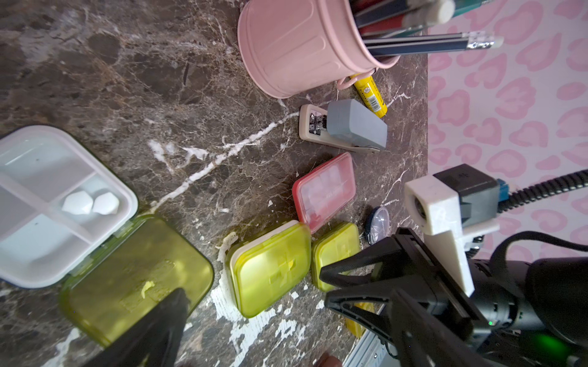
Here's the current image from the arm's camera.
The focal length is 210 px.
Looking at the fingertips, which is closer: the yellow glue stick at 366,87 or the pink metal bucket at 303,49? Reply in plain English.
The pink metal bucket is nearer.
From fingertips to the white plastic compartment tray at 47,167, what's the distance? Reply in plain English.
The gap is 146 mm.
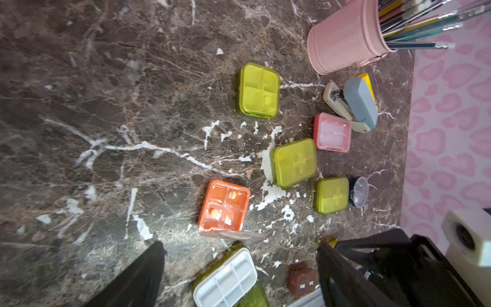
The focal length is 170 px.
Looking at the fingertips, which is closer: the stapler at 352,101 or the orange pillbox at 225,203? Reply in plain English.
The orange pillbox is nearer.
